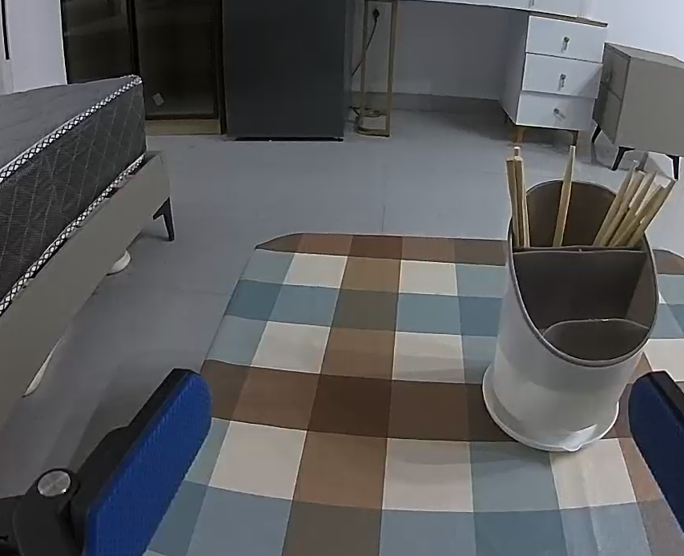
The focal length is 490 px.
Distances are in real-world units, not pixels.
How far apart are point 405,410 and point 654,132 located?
179.0cm

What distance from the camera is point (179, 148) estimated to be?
186.4cm

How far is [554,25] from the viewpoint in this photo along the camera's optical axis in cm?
159.9

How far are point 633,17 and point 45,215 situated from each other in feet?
8.277

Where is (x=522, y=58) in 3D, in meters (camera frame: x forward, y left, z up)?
(1.721, -0.697, 0.870)

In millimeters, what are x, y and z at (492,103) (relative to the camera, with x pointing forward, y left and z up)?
(2273, -735, 868)

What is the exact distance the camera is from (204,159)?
1775 mm

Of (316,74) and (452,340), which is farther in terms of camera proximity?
(316,74)

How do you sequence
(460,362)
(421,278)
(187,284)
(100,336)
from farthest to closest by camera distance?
1. (187,284)
2. (100,336)
3. (421,278)
4. (460,362)

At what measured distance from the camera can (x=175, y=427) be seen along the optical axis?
0.327 ft

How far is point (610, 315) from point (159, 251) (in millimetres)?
1159

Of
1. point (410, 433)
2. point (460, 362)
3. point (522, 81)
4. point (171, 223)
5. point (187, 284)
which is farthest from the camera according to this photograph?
point (522, 81)

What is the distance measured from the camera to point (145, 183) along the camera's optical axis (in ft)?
3.582

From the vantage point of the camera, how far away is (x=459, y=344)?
0.454 metres

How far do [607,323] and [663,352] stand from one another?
0.640ft

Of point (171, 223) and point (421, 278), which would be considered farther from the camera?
point (171, 223)

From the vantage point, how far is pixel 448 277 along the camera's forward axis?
0.545 m

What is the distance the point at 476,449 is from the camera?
35.4 cm

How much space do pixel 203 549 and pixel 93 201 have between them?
82.7 centimetres

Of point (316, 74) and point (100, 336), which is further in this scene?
point (316, 74)

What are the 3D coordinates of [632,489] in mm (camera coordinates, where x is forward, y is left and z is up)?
(303, -211, -167)

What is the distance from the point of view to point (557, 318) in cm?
33.4

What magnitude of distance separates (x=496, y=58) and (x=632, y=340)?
221.8 cm
